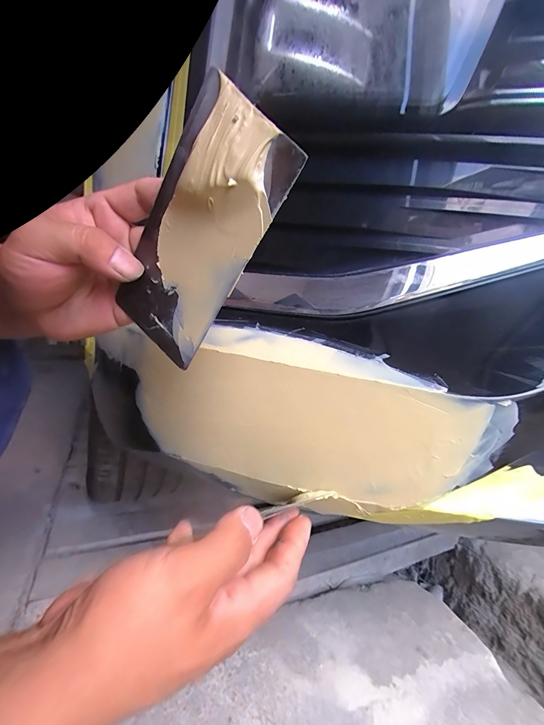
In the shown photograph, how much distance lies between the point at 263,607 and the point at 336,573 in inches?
21.67

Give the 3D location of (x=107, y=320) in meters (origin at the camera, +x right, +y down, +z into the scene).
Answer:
(-0.108, -0.027, 0.213)

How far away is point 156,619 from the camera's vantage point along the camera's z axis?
0.427ft

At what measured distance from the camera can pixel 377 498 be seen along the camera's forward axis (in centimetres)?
22.4

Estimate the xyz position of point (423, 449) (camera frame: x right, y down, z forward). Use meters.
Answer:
(0.099, 0.057, 0.211)

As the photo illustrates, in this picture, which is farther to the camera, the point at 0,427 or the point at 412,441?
the point at 0,427

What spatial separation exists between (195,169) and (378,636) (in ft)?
2.137

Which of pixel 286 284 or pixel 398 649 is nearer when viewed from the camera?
pixel 286 284

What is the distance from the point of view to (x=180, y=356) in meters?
0.191

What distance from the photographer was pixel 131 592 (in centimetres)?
13.3

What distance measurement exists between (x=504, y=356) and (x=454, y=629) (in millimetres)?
560

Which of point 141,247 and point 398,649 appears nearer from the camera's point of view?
point 141,247

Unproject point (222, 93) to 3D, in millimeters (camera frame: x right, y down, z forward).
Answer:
(-24, -130, 156)

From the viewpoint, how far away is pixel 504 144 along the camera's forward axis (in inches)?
9.73

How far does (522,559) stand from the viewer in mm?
740

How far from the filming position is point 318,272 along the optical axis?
0.932 feet

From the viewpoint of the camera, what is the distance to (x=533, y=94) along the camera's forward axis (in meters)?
0.232

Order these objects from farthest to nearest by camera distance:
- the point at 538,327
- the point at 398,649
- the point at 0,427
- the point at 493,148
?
the point at 398,649, the point at 0,427, the point at 493,148, the point at 538,327

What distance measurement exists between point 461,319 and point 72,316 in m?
0.272

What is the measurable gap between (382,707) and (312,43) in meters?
0.701

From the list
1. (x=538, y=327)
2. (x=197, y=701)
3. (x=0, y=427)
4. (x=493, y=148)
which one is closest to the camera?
(x=538, y=327)

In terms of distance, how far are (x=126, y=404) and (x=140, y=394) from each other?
0.183m

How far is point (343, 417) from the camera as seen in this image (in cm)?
22.7
